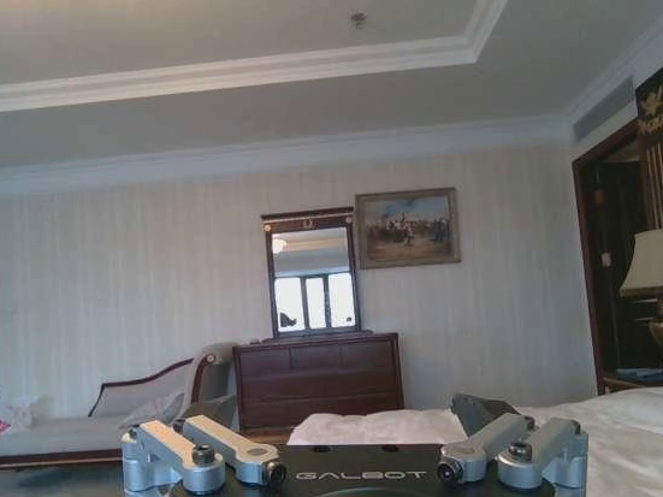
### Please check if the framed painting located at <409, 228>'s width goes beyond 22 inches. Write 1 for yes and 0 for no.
1

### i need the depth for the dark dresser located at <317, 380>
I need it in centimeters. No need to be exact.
~327 centimeters

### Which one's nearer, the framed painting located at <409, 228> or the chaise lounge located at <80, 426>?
The chaise lounge

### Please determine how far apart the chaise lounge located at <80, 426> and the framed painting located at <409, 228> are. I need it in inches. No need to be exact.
~111 inches

